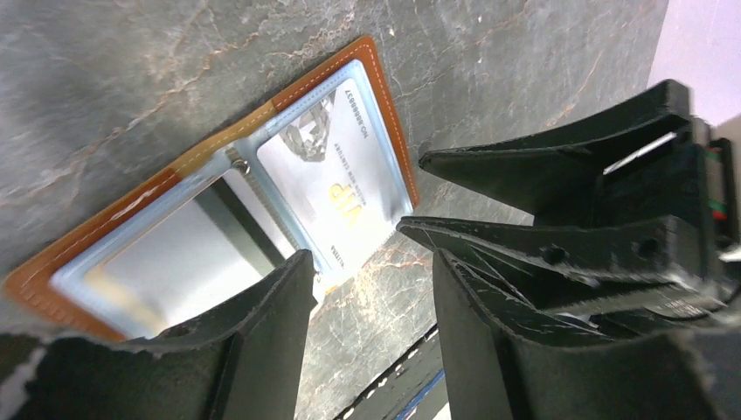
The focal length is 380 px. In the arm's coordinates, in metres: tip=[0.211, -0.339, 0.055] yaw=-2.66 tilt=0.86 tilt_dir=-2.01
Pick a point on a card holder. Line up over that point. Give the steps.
Card holder: at (29, 289)
Spot straight below the gripper: (312, 225)
Offset right in the image ≈ -0.099 m
Offset up in the image ≈ 0.009 m, after correcting for the viewing angle (in raw pixels, the point is below the landing spot)
Image right, in the arm's axes = (cos(yaw), sin(yaw)) = (cos(-2.66), sin(-2.66)) = (-0.886, -0.463)
Image up, in the arm's axes = (-sin(yaw), cos(yaw)) = (0.463, -0.886)
Move = offset right × image right + offset up × image up = -0.099 × (-0.886, -0.463) + 0.009 × (0.463, -0.886) = (0.092, 0.038) m
Target = tip + move = (0.211, -0.339) + (0.092, 0.038) = (0.303, -0.301) m
Distance to move = √(0.092² + 0.038²) = 0.100 m
Already lined up (within 0.02 m)? 0.100 ≥ 0.02, so no
